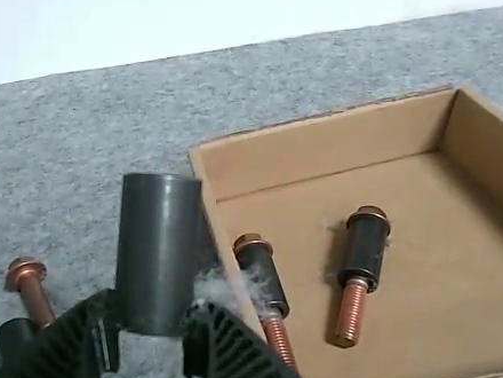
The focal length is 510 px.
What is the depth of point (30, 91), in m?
0.43
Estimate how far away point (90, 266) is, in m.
0.27
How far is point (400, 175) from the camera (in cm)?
29.0
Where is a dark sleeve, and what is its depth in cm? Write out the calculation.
Location: (158, 249)
Endpoints: (151, 335), (162, 175)
Apparent size = sqrt((162 - 151)^2 + (335 - 175)^2) = 160 px
Physical size: about 3.9 cm
Depth = focal length * physical size / apparent size = 510 * 3.9 / 160 = 12.4 cm
